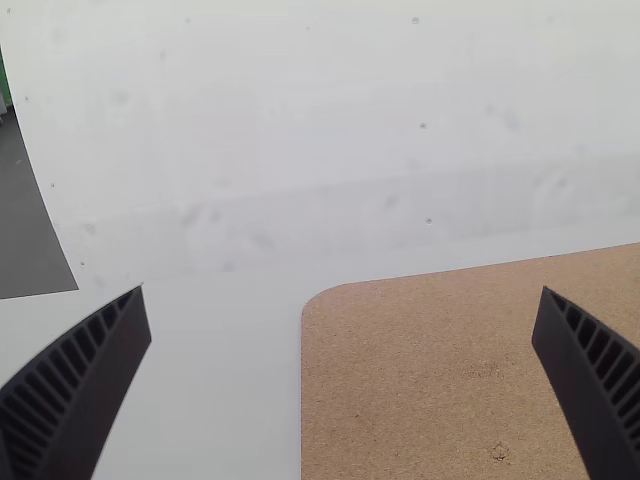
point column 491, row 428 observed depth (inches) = 12.5
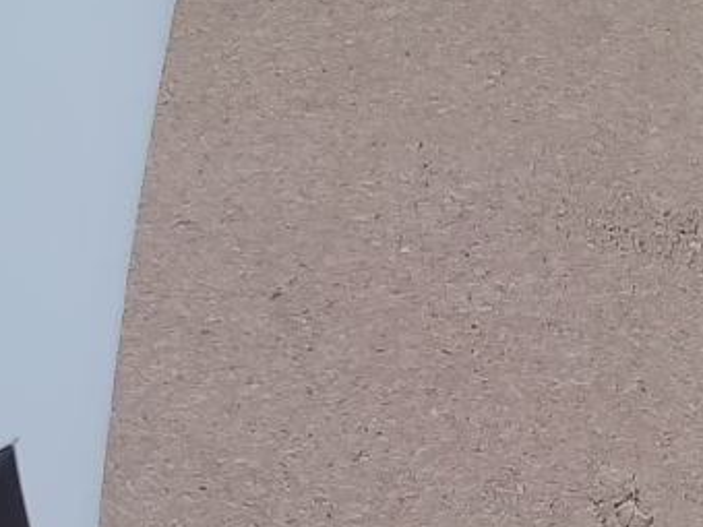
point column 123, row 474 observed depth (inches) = 10.1
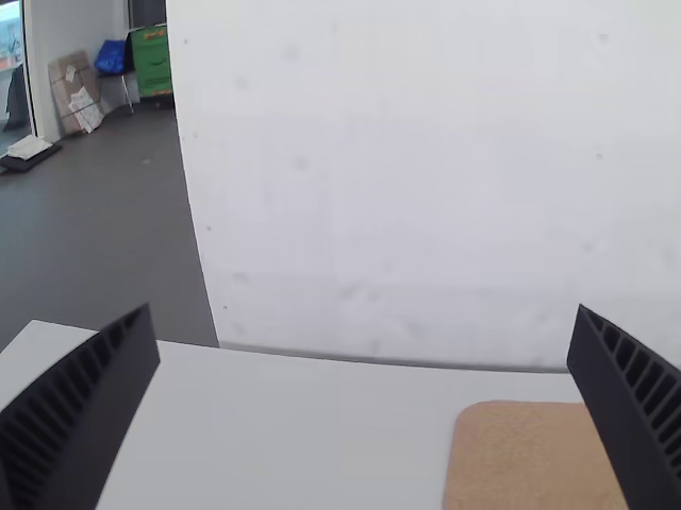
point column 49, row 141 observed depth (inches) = 153.8
